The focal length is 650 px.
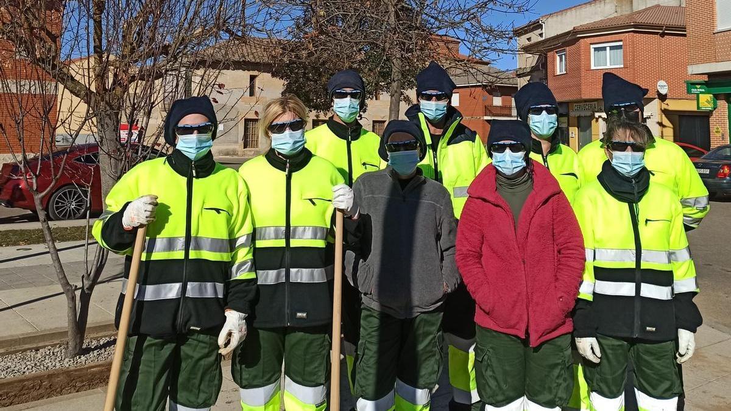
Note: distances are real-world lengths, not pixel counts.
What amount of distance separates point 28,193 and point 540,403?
1303 cm

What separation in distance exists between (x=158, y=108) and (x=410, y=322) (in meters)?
3.04

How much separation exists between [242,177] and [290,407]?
131 cm

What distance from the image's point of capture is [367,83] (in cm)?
1004

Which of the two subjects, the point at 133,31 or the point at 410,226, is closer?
the point at 410,226

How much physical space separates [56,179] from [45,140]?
0.36 meters

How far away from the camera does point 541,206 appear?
337 cm

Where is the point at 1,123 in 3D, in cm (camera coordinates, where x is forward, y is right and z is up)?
(496, -279, 63)

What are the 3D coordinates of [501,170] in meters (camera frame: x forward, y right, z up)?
(3.50, 0.74, 0.19)

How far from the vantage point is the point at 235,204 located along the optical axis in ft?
11.1

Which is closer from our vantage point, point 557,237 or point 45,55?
point 557,237

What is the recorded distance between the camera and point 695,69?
82.1 ft

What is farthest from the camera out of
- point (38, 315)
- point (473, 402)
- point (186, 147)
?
point (38, 315)

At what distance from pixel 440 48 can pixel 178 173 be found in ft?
19.5

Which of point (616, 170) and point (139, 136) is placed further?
point (139, 136)

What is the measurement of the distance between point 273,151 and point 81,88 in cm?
226

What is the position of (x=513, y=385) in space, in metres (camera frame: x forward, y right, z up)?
(3.38, 0.77, -0.94)

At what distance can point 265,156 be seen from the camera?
12.2ft

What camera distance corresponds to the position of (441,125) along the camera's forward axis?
4.29 m

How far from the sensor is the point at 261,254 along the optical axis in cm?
354

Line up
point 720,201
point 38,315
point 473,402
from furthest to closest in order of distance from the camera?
1. point 720,201
2. point 38,315
3. point 473,402

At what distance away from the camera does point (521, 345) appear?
3391mm

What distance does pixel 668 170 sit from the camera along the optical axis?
4.07m
